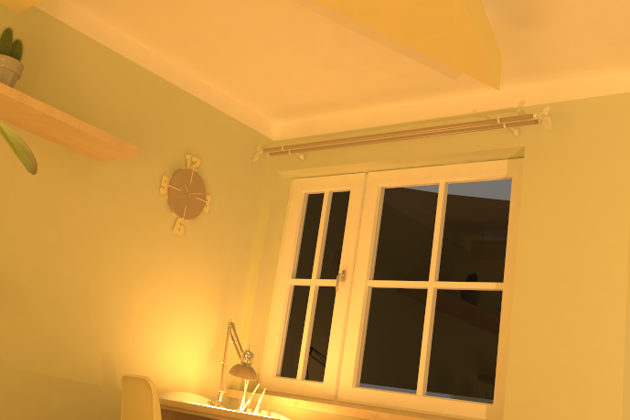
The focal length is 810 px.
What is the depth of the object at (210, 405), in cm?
390.0
